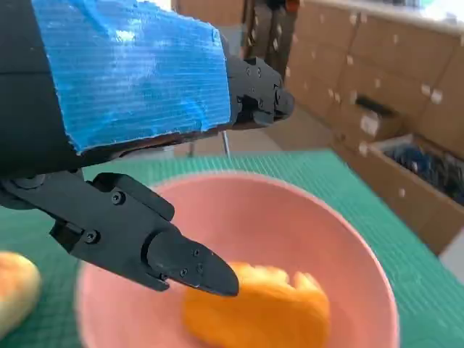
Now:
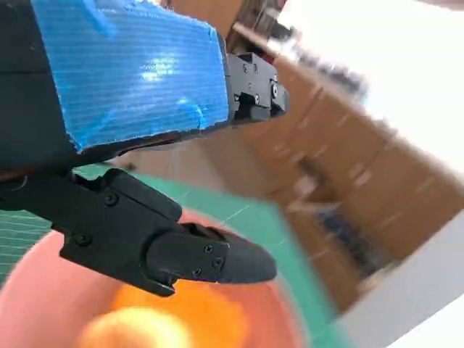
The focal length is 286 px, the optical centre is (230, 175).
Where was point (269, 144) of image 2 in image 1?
[318, 93]
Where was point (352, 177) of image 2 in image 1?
[422, 101]
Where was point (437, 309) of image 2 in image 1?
out of view
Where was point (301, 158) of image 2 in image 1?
[357, 98]
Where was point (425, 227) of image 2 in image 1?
out of view
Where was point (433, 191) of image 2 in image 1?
out of view
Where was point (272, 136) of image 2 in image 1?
[320, 84]
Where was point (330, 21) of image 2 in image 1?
out of view
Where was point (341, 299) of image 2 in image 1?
[438, 234]
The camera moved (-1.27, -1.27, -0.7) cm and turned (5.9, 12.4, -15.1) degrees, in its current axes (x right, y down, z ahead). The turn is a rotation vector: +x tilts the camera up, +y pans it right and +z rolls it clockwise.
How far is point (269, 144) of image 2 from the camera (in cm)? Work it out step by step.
In image 1: (318, 93)
Lens distortion: small
With the camera's turn undone = (318, 93) rotated by (-5.9, -12.4, 15.1) degrees = (266, 143)
Disparity in x = 266 - 269 = -3 px, too small to triangulate
Depth ≈ 235.8 cm
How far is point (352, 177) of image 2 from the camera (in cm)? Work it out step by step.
In image 1: (422, 101)
Lens distortion: small
With the camera's turn undone = (422, 101) rotated by (-5.9, -12.4, 15.1) degrees = (348, 176)
Disparity in x = 348 - 352 = -4 px, too small to triangulate
Depth ≈ 175.1 cm
